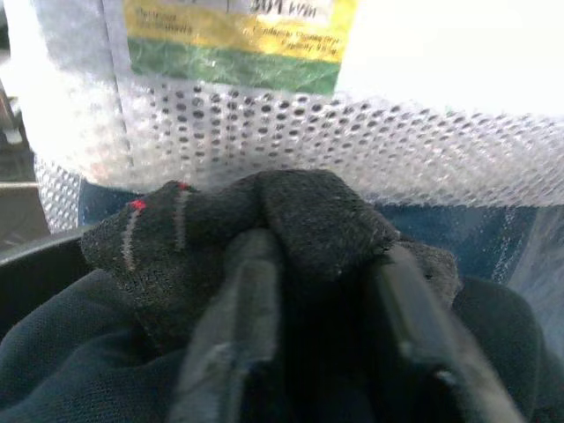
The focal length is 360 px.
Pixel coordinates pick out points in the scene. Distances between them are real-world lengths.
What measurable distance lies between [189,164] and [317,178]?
87mm

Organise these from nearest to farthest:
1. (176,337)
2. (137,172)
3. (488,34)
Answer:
(176,337) → (488,34) → (137,172)

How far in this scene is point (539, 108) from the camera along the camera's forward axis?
181 millimetres

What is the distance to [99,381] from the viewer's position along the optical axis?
91mm

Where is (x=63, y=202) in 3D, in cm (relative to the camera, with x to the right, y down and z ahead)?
(-13.3, -0.4, 21.4)

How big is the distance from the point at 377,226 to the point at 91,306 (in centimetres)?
9.7

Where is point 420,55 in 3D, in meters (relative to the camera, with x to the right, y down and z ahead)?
(0.056, -0.064, 0.148)

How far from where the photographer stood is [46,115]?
0.524ft

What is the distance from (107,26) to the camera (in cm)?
12.6

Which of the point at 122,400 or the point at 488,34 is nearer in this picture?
the point at 122,400

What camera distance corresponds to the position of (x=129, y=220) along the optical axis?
100 millimetres

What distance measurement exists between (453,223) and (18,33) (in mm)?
256

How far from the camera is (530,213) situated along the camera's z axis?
25.8cm

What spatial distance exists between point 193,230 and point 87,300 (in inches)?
2.11

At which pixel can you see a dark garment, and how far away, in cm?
(291,220), 8.6 cm

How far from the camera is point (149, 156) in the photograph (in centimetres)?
16.9

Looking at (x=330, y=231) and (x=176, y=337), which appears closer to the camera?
(x=330, y=231)

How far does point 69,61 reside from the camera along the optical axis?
13.5 cm
